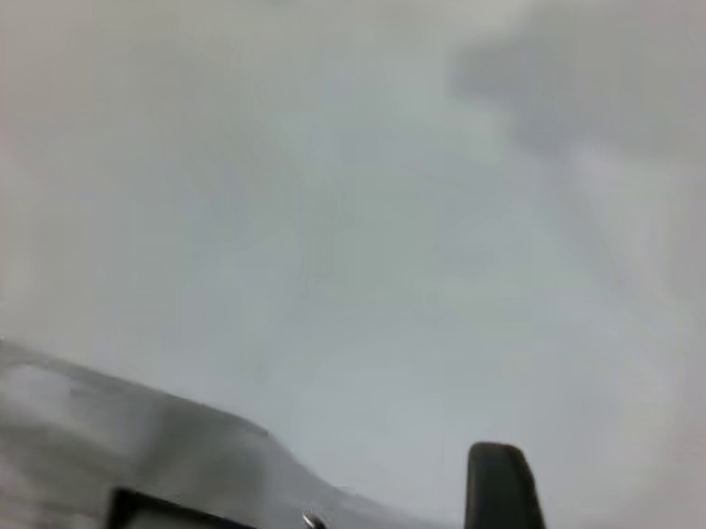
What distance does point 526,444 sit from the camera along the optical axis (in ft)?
1.345

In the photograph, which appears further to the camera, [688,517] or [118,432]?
[118,432]

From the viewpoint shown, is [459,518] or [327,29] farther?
[459,518]

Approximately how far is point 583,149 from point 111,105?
21.0cm

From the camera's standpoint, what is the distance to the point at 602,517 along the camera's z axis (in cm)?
41.8

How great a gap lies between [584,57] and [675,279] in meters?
0.105

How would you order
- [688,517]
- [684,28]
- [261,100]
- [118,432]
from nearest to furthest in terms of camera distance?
[684,28] → [261,100] → [688,517] → [118,432]

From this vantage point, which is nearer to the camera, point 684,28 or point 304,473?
point 684,28

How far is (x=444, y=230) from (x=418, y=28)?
0.089m

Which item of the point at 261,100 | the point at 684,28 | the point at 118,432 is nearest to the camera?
the point at 684,28

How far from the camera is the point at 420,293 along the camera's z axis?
0.390 meters

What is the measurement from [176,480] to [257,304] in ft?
0.398

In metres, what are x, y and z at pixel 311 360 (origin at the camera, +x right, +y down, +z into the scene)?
(-0.021, 0.048, 0.414)

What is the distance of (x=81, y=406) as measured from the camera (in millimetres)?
451

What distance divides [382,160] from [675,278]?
137 mm

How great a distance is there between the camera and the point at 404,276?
0.389 metres

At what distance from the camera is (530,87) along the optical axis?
13.63 inches

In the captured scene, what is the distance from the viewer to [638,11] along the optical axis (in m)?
0.327

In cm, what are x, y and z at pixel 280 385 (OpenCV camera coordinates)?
(-3.7, 6.1, 42.2)

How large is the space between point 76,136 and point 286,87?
0.105 metres

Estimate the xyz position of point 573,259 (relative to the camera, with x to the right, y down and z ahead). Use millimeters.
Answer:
(97, -2, 371)

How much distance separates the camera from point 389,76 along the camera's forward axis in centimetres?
35.5

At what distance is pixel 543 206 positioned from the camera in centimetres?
36.4
